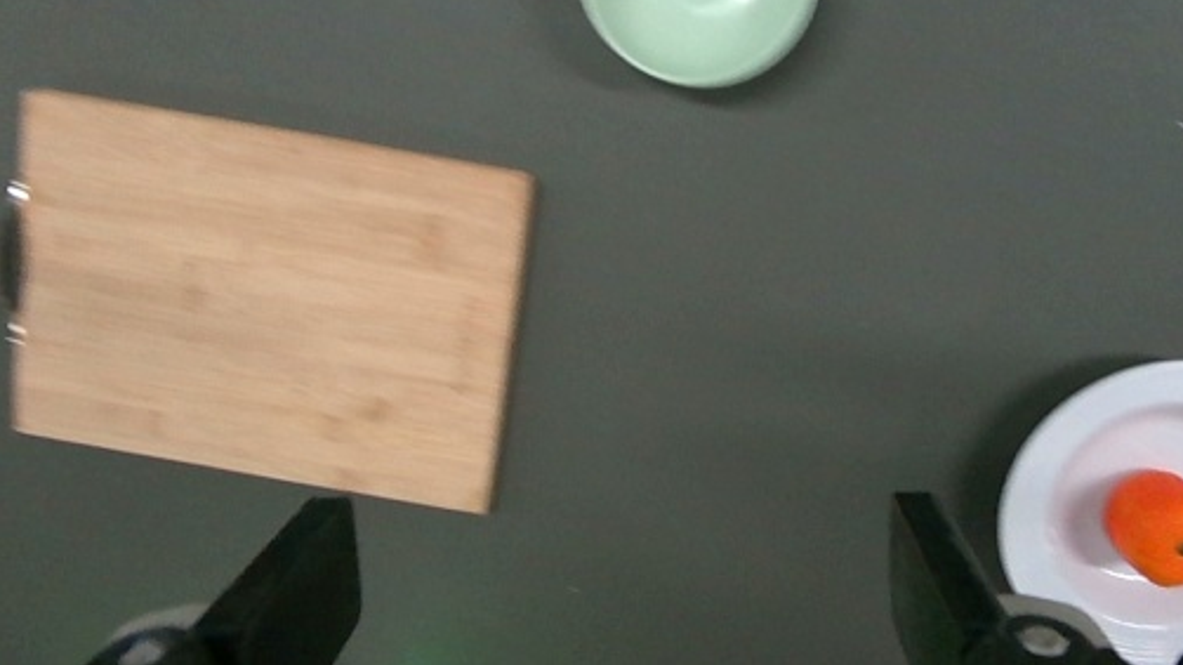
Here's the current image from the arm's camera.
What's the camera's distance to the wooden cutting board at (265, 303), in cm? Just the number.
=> 60.5
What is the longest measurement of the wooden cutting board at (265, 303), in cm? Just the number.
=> 33.3
